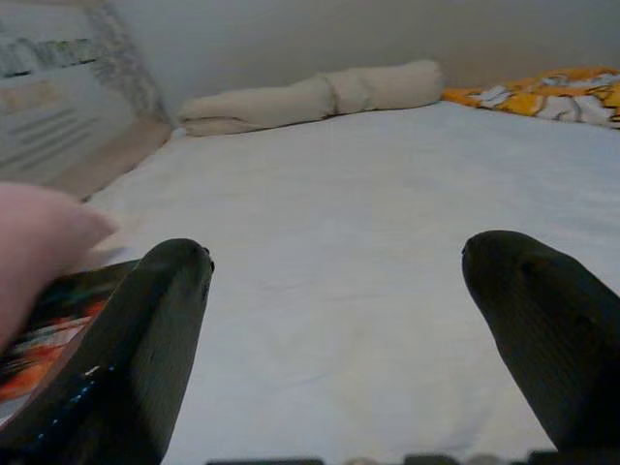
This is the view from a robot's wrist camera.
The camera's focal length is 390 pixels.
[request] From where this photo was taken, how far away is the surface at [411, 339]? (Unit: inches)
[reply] 13.9
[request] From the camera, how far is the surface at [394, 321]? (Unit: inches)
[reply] 14.9
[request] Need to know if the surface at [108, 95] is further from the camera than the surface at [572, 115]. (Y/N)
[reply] Y.
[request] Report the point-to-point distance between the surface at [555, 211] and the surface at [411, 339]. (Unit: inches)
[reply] 12.8
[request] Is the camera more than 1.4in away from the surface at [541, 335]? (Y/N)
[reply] Y.
